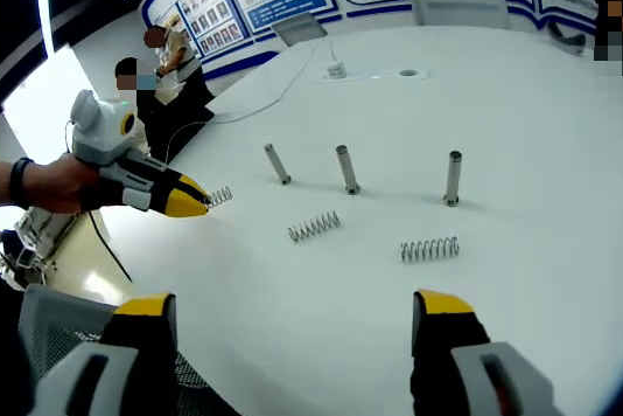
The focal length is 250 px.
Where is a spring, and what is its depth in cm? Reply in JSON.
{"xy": [328, 221], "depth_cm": 24.9}
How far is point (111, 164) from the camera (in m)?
0.213
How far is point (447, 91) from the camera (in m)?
0.351
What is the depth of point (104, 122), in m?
0.186
